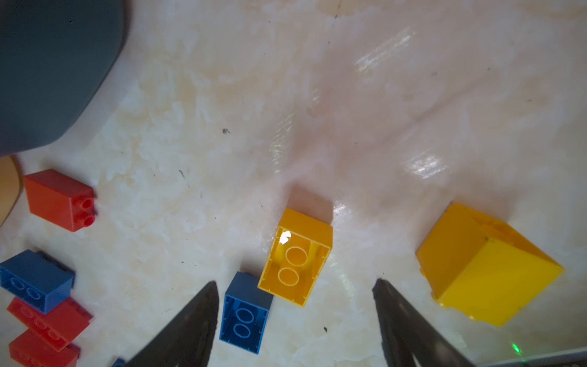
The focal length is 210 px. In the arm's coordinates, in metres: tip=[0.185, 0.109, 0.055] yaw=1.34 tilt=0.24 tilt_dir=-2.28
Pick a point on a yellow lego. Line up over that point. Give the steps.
Yellow lego: pixel (302, 241)
Spot straight below the gripper: (303, 253)
Offset right in the image ≈ 0.000 m
Offset up in the image ≈ 0.006 m
Image right, in the arm's axes = (cos(yaw), sin(yaw)) = (cos(1.34), sin(1.34)) = (0.229, 0.973)
Image up, in the arm's axes = (-sin(yaw), cos(yaw)) = (-0.973, 0.229)
Move = offset right · image right + offset up · image up = 0.000 · (0.229, 0.973) + 0.006 · (-0.973, 0.229) = (-0.006, 0.001) m
Goal = tip + move = (0.185, 0.109) + (-0.006, 0.001) = (0.179, 0.110) m
Distance to move = √((-0.006)² + 0.001²) = 0.006 m
Lined up to begin with (within 0.02 m)? 0.006 < 0.02, so yes
